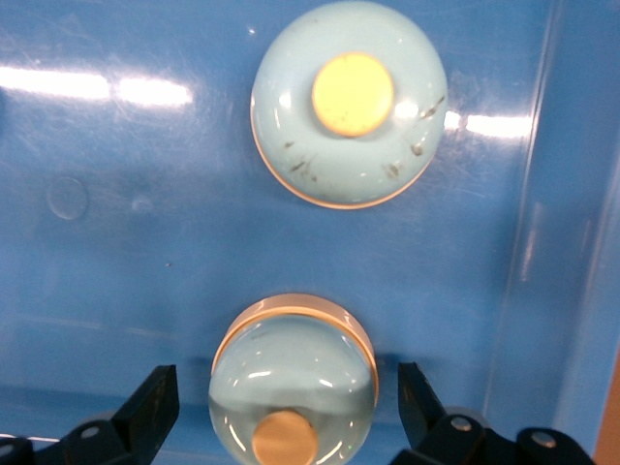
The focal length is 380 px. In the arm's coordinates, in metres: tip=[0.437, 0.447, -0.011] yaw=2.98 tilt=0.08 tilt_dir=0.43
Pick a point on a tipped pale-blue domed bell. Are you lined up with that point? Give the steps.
Tipped pale-blue domed bell: at (291, 373)
Where the gripper would land: (287, 370)
Offset right in the picture ≈ 0.007 m
Offset up in the picture ≈ 0.023 m
Picture right, in the arm's axes = (cos(yaw), sin(yaw)) = (cos(2.98), sin(2.98)) = (-0.987, 0.161)
Picture up, in the arm's axes = (-sin(yaw), cos(yaw)) = (-0.161, -0.987)
Move = offset right × picture right + offset up × picture up = 0.007 × (-0.987, 0.161) + 0.023 × (-0.161, -0.987) = (-0.011, -0.022) m
Goal = tip + move = (0.437, 0.447) + (-0.011, -0.022) = (0.426, 0.425) m
Length of the move = √((-0.011)² + (-0.022)²) = 0.025 m
Lined up (within 0.02 m)? 0.025 ≥ 0.02, so no
